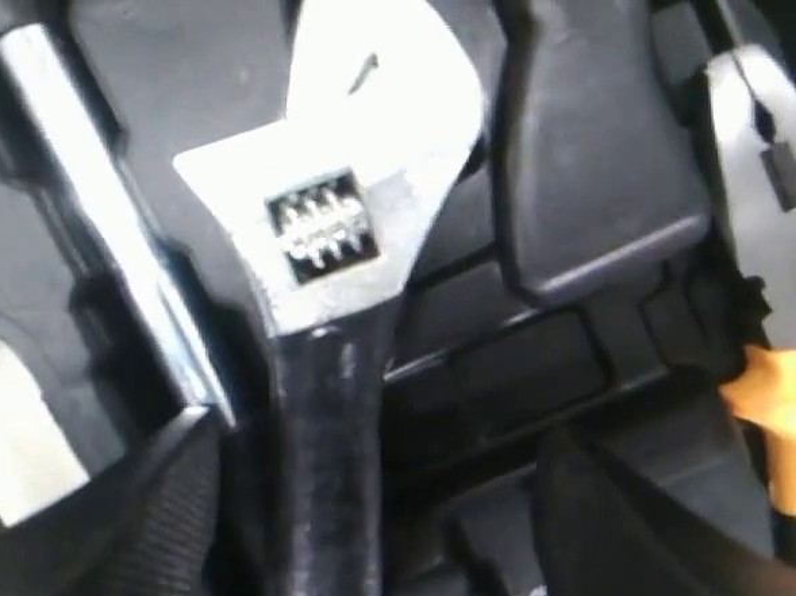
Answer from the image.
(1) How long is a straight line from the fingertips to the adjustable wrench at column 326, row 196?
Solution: 52 mm
